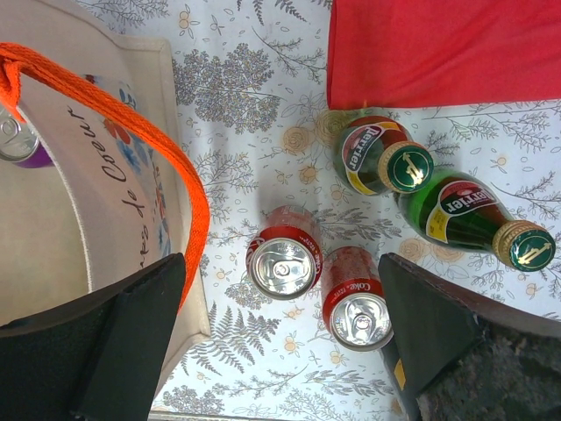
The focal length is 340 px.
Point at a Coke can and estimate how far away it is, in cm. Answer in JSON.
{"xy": [283, 258], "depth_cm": 27.6}
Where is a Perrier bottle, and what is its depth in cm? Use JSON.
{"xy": [457, 212], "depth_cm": 24.4}
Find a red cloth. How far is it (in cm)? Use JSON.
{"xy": [401, 53], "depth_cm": 32.9}
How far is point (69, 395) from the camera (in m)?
0.07
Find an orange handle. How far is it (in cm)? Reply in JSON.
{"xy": [18, 59], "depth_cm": 14.2}
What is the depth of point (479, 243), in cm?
23.2
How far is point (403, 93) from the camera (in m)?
0.34
